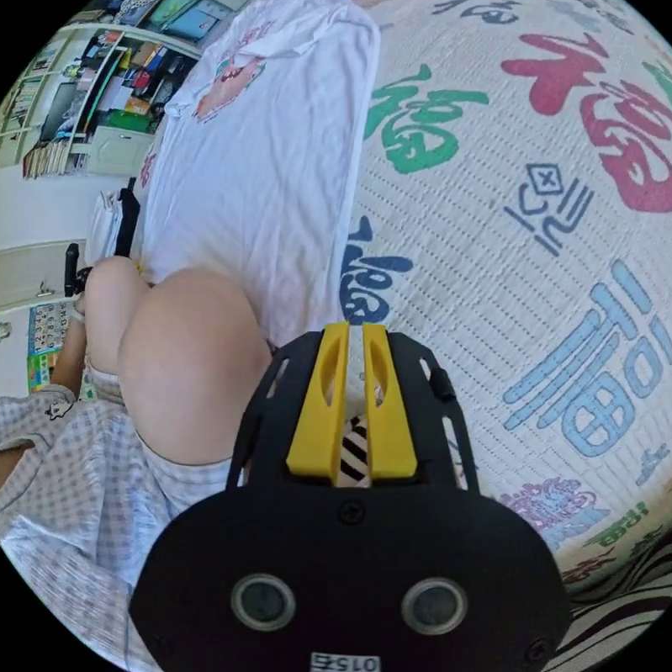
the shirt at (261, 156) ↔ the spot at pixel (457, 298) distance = 25.9 centimetres
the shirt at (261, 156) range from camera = 21.9 centimetres
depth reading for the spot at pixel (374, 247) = 18.2 centimetres
